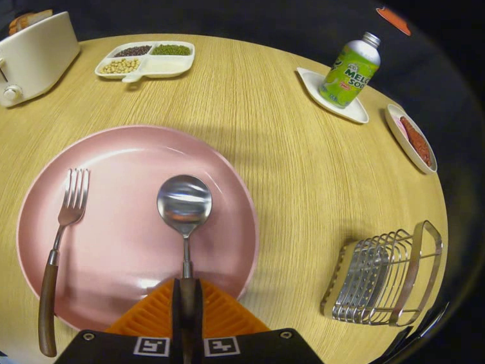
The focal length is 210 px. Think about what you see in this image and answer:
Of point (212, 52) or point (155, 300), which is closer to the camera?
point (155, 300)

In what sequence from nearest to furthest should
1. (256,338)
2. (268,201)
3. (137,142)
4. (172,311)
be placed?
(256,338) < (172,311) < (137,142) < (268,201)

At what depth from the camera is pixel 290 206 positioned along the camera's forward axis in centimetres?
21.7

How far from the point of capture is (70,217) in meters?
0.137

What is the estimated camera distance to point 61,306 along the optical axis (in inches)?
3.51

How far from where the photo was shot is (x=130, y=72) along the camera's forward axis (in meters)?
0.252

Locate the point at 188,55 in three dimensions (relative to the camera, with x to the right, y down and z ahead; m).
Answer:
(-0.075, -0.260, 0.305)

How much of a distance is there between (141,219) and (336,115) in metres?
0.340

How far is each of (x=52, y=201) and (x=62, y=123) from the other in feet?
0.454

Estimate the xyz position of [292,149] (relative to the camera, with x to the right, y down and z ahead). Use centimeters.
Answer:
(6.4, -4.6, 25.6)

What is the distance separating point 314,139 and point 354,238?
0.152 m

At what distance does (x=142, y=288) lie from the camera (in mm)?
135

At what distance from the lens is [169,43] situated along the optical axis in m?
0.320

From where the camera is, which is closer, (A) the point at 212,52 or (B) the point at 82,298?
(B) the point at 82,298

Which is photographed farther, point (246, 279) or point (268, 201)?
point (268, 201)

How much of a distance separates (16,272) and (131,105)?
0.896ft

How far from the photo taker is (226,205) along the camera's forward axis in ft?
0.601

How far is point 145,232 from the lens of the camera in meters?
0.159

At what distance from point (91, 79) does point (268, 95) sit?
0.954 feet

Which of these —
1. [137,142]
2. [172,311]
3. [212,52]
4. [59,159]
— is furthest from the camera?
[212,52]

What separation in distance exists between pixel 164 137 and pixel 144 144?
0.022 meters

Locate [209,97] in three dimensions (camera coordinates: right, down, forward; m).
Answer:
(-0.040, -0.135, 0.271)

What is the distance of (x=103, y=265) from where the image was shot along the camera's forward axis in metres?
0.134
